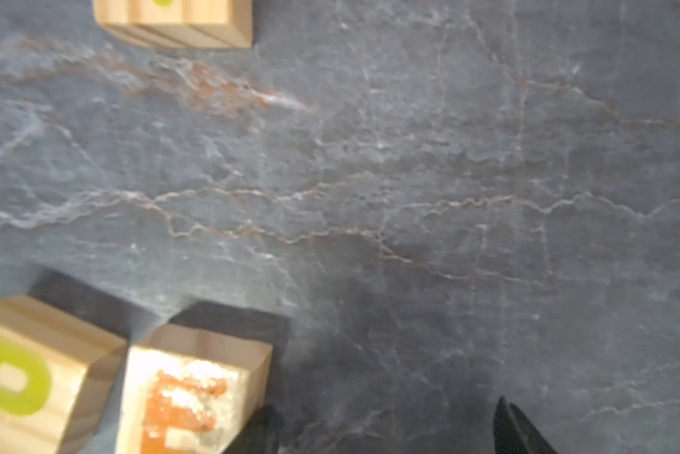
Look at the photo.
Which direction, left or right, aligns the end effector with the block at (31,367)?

left

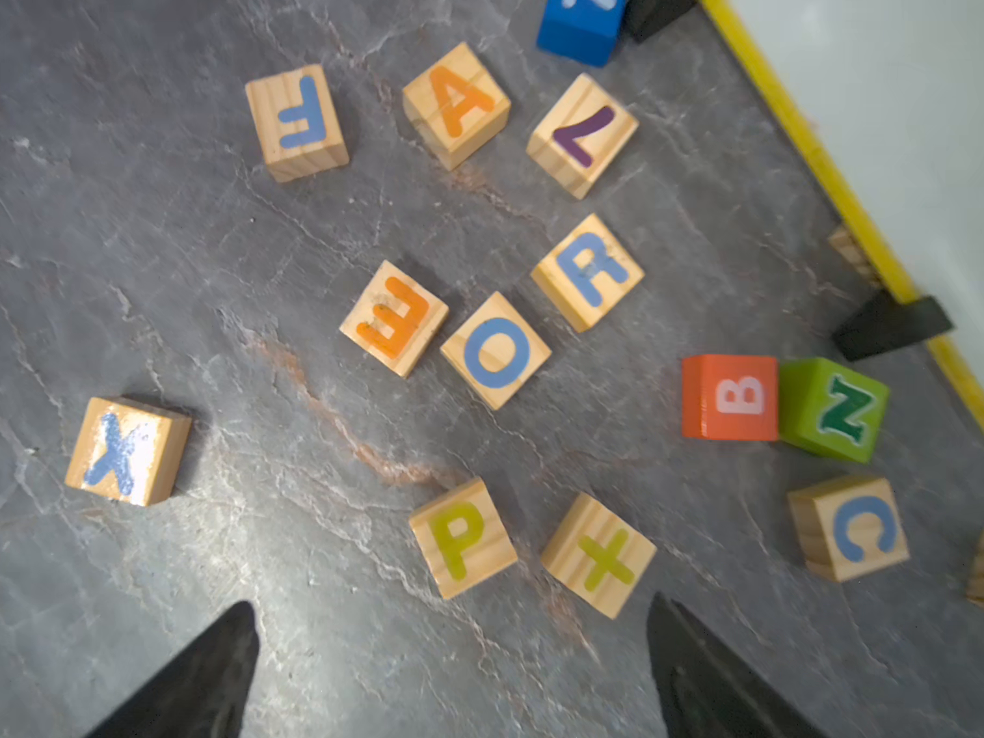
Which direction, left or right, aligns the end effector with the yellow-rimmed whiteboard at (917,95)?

right

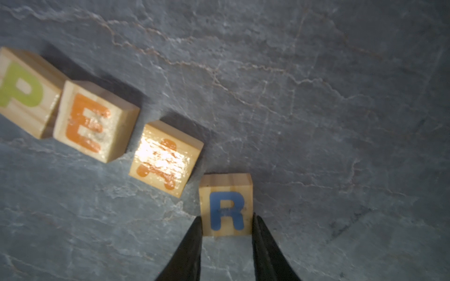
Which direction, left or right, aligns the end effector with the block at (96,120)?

left

